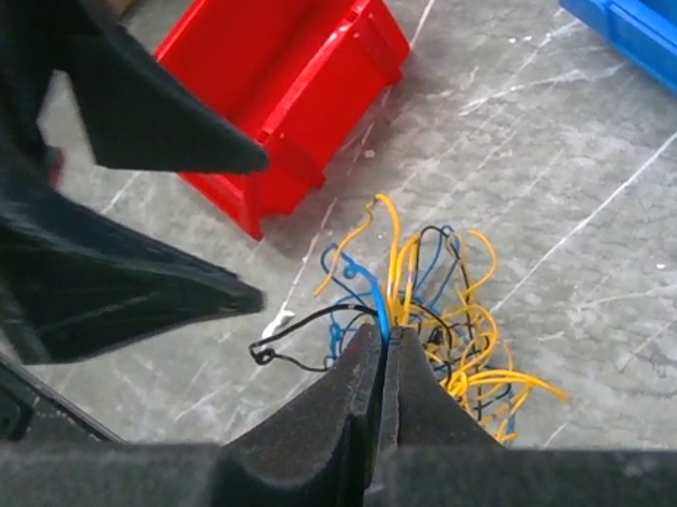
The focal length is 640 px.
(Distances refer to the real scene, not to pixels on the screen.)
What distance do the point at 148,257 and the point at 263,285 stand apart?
0.230m

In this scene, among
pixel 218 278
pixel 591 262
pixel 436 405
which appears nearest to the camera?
pixel 436 405

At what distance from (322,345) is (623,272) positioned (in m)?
0.193

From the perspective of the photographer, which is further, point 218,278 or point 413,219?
point 413,219

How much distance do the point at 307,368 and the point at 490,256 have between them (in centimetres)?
13.9

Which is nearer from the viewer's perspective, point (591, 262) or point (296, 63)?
point (591, 262)

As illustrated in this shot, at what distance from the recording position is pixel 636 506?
2.9 centimetres

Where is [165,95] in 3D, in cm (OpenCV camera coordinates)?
(-7.0, -6.5, 27.0)

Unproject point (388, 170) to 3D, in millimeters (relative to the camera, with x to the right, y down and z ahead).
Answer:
(35, -56, 430)

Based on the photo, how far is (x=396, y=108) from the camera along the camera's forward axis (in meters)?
0.439

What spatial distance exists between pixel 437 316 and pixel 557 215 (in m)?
0.095

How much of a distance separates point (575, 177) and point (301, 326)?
0.656 feet

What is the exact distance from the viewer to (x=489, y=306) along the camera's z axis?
37.7 centimetres

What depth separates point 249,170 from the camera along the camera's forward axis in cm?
30.4

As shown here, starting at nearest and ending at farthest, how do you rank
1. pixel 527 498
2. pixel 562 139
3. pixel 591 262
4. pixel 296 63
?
pixel 527 498
pixel 591 262
pixel 562 139
pixel 296 63

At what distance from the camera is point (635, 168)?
35.9cm

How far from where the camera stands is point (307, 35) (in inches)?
18.83

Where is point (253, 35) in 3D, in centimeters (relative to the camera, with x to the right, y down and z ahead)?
(-5.9, -15.5, 46.2)

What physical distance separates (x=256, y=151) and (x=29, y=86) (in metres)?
0.094

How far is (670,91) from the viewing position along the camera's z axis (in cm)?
36.1

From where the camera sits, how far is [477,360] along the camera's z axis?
367mm

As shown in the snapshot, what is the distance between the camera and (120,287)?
0.744ft
